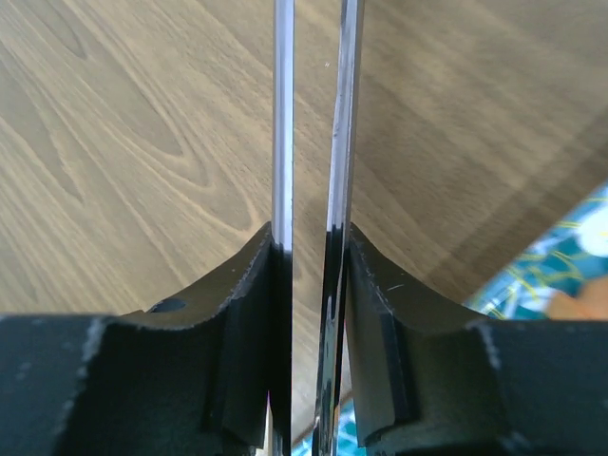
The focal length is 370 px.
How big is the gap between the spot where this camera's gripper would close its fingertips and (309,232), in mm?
18

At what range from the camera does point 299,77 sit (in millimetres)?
156

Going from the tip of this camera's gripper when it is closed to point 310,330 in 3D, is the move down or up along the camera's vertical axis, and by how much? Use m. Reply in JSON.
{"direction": "down", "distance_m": 0.026}

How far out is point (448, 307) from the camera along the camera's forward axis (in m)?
0.070

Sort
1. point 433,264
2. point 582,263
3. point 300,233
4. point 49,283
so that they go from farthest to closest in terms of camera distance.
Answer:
1. point 49,283
2. point 300,233
3. point 433,264
4. point 582,263

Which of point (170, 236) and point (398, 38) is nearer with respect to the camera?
point (398, 38)

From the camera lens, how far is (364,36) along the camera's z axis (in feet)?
0.473

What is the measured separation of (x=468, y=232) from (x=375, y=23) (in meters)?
0.087

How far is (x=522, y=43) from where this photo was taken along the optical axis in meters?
0.121

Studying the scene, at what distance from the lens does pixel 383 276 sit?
0.290 ft

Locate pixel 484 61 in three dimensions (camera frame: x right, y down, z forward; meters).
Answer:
(0.060, -0.059, 0.127)

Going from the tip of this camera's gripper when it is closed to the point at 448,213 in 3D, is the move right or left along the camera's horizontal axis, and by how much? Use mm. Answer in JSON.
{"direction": "right", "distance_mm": 51}

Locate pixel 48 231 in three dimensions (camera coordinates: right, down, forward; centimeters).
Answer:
(-16.4, 0.0, 23.2)

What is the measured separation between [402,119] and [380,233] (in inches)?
1.71

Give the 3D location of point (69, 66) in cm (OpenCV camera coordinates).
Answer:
(-14.3, -9.9, 22.0)

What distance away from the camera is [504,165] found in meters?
0.124

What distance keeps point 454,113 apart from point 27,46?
0.886 feet

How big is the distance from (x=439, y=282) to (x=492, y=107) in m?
0.063

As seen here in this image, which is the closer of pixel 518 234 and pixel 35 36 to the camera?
pixel 518 234

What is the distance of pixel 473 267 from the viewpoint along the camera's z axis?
12.9 centimetres

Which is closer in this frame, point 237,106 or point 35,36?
point 237,106

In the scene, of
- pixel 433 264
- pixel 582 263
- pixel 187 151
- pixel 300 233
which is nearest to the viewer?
pixel 582 263

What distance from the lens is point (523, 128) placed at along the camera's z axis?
122 mm

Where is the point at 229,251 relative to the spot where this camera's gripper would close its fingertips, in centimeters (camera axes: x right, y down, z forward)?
(-3.5, -0.8, 2.3)

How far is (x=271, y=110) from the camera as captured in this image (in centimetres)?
16.2

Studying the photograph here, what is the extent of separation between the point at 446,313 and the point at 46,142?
0.262 m
